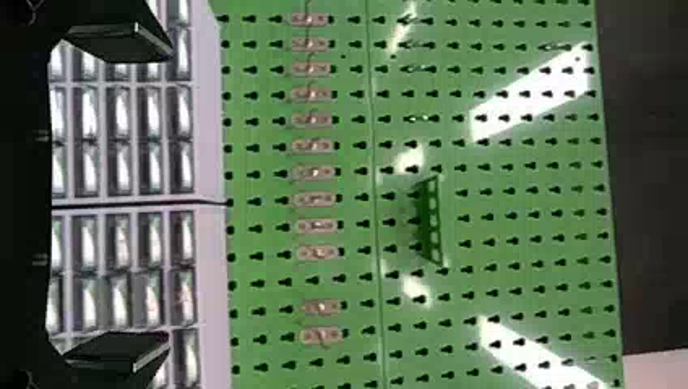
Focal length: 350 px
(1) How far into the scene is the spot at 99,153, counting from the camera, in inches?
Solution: 18.7 inches
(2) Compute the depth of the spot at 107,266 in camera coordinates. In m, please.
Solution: 0.460 metres
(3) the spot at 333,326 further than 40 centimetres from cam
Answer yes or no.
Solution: yes
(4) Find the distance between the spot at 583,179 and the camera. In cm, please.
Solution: 71.2 centimetres
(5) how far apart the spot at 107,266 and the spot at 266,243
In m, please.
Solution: 0.248 metres
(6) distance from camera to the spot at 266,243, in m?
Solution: 0.638 metres
